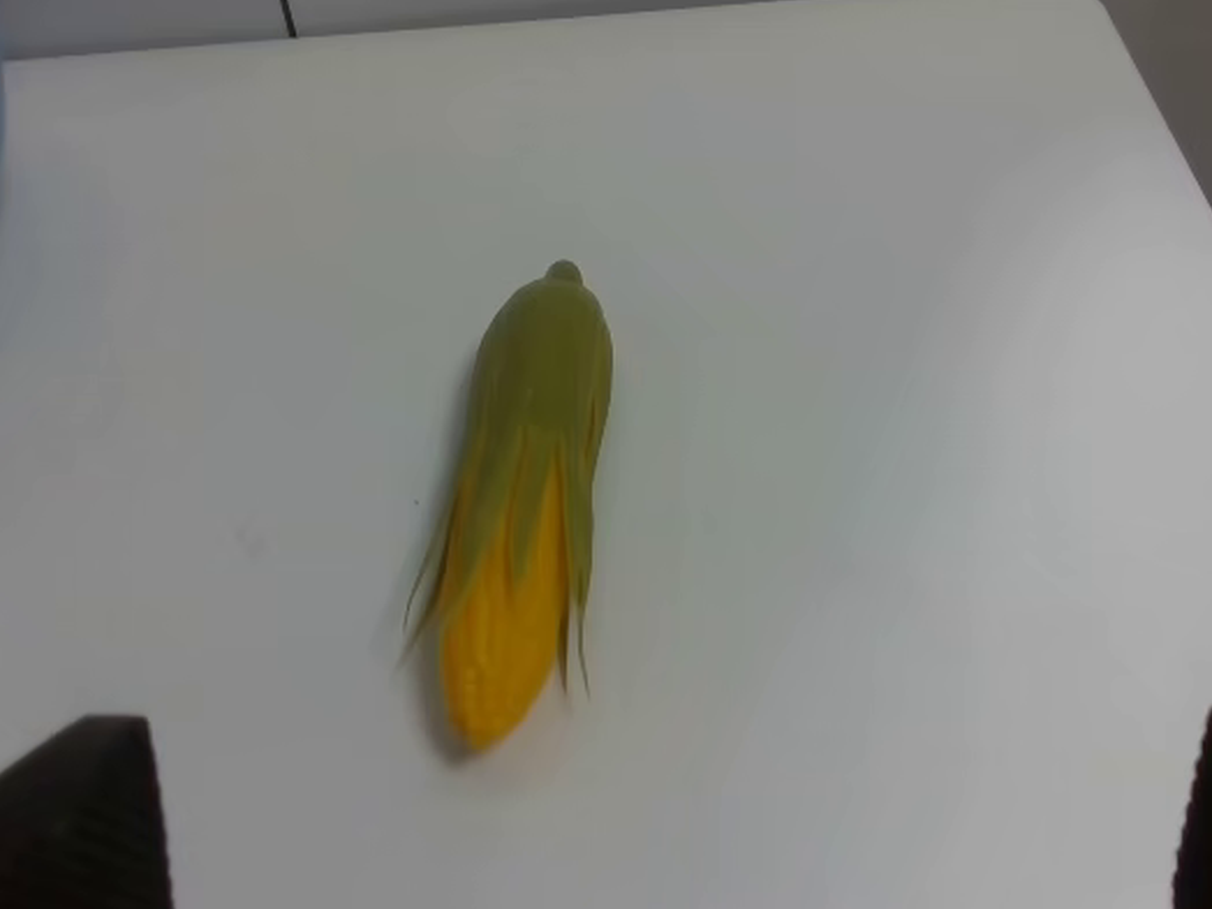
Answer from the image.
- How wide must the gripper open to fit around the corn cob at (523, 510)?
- 1.9 inches
